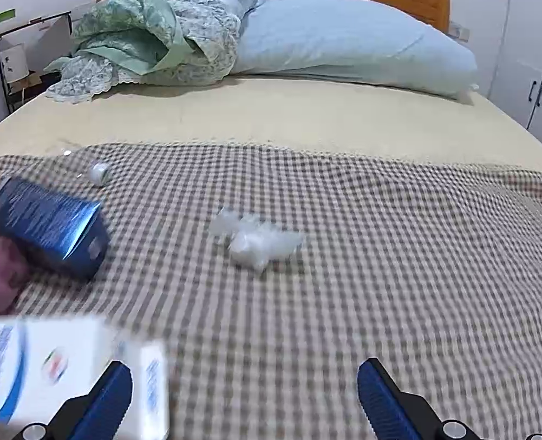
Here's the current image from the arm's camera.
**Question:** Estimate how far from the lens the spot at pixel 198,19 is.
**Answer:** 719 millimeters

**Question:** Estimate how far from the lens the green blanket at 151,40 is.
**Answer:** 734 millimeters

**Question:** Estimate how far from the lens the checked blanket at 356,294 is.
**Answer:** 304 millimeters

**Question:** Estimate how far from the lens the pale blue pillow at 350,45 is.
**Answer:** 908 millimeters

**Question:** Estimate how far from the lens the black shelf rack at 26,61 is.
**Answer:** 1164 millimeters

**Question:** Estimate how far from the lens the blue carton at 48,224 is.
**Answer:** 255 millimeters

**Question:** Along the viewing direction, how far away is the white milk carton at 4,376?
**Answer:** 130 millimeters

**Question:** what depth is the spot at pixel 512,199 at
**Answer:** 499 millimeters

